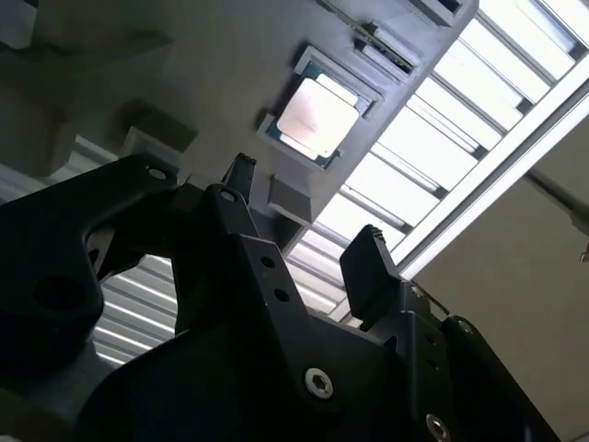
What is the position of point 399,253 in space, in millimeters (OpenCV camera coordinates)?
(91, 29, 312)

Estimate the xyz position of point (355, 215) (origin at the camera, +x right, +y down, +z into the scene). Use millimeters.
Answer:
(50, -4, 293)

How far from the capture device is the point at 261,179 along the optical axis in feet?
0.880

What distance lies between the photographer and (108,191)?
0.278 feet

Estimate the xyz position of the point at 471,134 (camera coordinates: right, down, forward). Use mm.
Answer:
(127, -61, 258)

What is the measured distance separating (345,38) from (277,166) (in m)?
0.094

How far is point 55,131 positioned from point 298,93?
0.474 ft

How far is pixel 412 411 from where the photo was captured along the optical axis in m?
0.068

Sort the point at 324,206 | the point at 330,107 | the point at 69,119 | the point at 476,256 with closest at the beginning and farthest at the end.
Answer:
the point at 69,119 → the point at 330,107 → the point at 324,206 → the point at 476,256

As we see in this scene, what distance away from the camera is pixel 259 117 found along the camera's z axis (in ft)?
0.800

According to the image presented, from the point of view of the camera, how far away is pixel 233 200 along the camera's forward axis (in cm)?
10.7

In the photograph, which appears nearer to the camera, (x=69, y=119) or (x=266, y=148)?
(x=69, y=119)

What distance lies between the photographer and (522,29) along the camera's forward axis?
22.3cm

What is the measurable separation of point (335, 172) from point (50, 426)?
232mm

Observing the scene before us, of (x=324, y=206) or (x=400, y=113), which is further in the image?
(x=324, y=206)

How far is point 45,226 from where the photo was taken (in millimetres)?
69

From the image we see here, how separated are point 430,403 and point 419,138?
219 mm

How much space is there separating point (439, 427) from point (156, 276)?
0.301m

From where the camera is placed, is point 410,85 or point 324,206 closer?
point 410,85

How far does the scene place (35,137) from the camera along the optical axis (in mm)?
109

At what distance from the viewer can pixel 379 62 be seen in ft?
0.666

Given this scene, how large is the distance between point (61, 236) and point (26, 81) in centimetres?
6.5

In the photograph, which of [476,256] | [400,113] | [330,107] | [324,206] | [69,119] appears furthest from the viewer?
[476,256]
